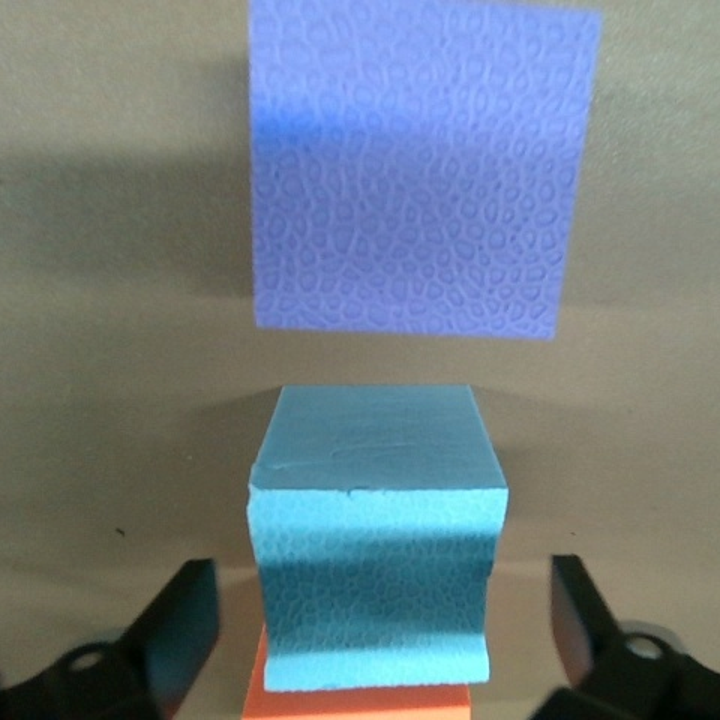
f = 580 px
Vertical direction of the blue block located at 378,506 from the purple block located at 417,126 in the frame: down
The orange block located at 431,698 is offset from the blue block located at 378,506, in the camera's directions, by 11 millimetres right, 65 millimetres down and 41 millimetres forward.
the purple block located at 417,126 is the destination; in depth from the camera, the orange block located at 431,698 goes closer
